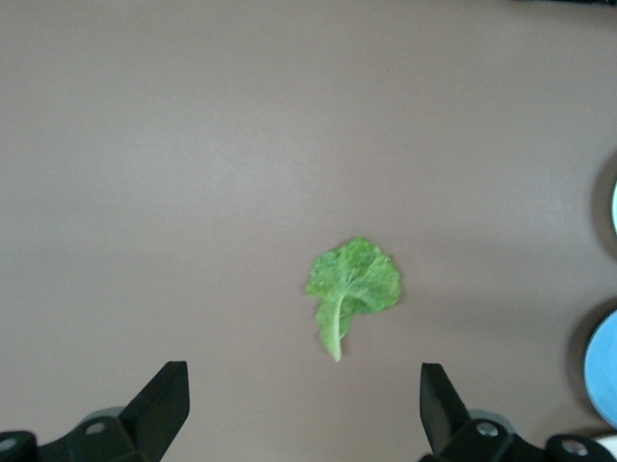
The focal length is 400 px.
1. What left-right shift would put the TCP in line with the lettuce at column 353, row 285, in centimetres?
right by 4.4 cm
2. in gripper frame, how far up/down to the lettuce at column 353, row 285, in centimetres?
down by 4.1 cm
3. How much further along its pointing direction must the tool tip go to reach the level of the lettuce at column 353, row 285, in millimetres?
388 mm
